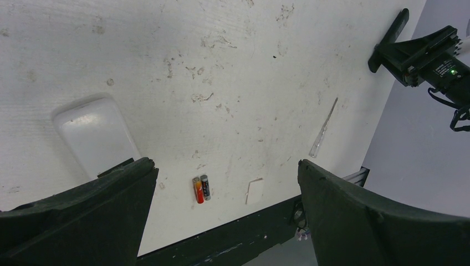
Estimate the left/right move needed to align the gripper with the reddish-brown battery at (x=196, y=180). In cm, please. Round it. Return JSON. Positive means right.
=> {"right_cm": -5}
How far ahead along the tool axis is the reddish-brown battery at (x=196, y=180) from the TCP in cm? Round it. Return JSON.
=> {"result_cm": 9}
